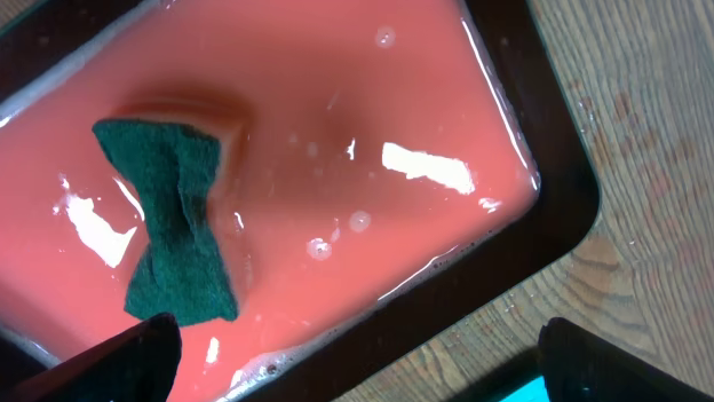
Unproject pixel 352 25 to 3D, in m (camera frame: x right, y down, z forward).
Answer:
(-0.002, -0.073, 0.155)

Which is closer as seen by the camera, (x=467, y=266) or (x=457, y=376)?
(x=467, y=266)

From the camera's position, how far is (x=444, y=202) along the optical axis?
18.8cm

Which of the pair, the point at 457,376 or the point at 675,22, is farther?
the point at 457,376

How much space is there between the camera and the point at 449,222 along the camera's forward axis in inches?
7.57

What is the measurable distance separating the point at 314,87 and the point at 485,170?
0.093 metres

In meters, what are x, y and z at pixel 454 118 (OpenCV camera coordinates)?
(0.046, -0.039, 0.174)

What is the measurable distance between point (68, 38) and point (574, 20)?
21.2cm

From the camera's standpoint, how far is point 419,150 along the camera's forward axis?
17.7cm

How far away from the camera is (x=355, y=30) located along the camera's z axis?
155 mm

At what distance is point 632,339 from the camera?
254mm

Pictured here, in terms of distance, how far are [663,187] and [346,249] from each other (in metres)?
0.190

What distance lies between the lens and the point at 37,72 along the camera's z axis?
0.138 metres

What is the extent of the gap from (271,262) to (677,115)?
0.763 ft

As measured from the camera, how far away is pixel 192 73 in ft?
0.499

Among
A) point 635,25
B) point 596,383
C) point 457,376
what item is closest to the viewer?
point 596,383

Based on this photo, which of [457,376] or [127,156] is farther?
[457,376]

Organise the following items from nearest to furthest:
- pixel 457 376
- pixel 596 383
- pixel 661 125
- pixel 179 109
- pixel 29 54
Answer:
1. pixel 596 383
2. pixel 29 54
3. pixel 179 109
4. pixel 661 125
5. pixel 457 376

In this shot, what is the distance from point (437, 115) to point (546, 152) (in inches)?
2.14

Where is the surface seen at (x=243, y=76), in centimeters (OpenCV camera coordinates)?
(-4.8, -5.2, 15.5)

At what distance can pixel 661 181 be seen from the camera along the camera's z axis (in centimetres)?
21.3

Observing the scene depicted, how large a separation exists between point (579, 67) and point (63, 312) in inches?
11.00

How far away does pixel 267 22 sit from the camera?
0.150 m
